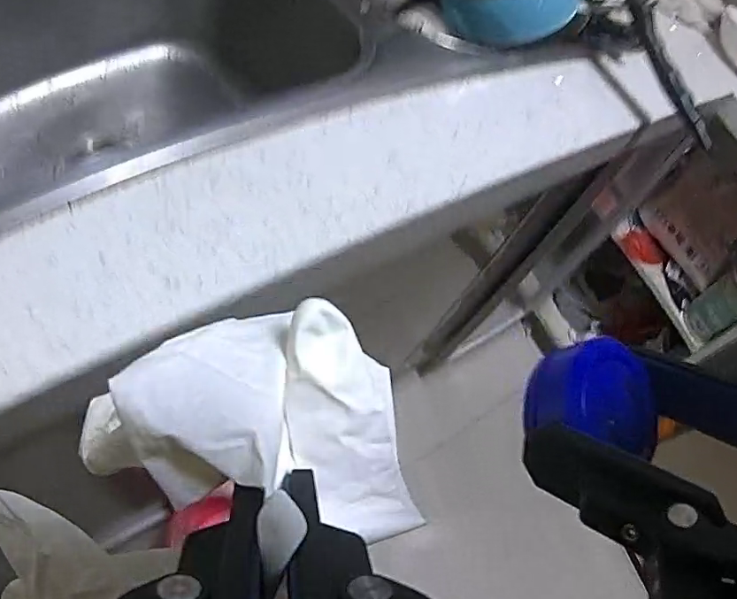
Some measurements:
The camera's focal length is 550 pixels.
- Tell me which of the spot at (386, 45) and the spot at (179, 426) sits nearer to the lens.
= spot at (179, 426)
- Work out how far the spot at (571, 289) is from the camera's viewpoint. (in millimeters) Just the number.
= 1150
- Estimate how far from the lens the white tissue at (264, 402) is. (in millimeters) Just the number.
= 116
